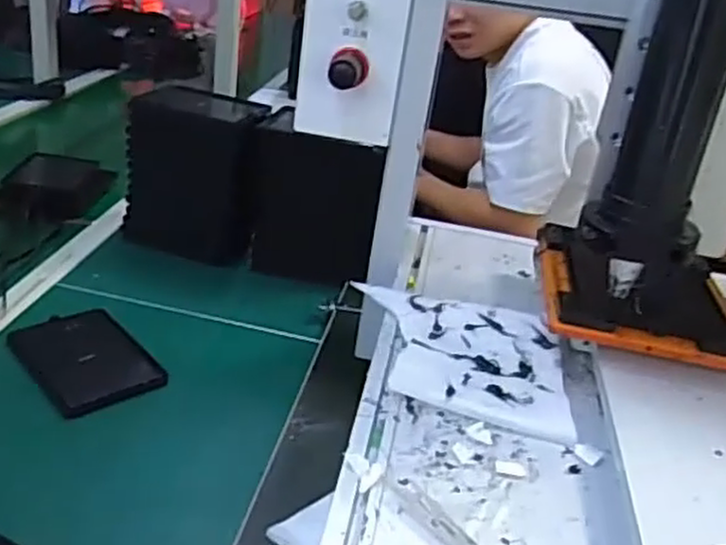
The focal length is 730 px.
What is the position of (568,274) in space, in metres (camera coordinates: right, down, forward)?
(0.179, 0.001, 0.659)

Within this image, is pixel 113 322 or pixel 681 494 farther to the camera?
pixel 113 322

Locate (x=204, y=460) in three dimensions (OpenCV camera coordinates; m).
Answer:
(-0.176, 0.207, 0.795)

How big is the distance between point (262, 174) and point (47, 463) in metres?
0.484

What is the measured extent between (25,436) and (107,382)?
0.101 meters

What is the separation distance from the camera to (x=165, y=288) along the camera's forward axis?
1.022 m

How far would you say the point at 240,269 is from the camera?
1102mm

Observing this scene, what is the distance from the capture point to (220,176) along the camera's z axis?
1031 millimetres

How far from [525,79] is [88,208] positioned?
754mm

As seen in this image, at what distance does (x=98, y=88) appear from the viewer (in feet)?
6.763

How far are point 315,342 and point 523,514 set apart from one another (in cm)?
45.7

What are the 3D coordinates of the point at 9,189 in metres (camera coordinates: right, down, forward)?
(-0.589, -0.138, 1.162)

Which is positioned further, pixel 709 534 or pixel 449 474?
pixel 449 474

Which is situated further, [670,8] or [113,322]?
[113,322]

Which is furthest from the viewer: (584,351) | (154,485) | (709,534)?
(154,485)

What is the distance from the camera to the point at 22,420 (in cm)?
72.6

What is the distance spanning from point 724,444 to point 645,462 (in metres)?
0.076

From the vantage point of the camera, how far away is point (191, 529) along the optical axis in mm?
761

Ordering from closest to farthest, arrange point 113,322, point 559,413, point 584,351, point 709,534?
point 709,534 → point 559,413 → point 584,351 → point 113,322

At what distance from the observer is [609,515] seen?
469 mm

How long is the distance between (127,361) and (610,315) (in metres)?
0.514

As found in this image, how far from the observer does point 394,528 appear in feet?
1.411

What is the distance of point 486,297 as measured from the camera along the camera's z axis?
2.334 feet
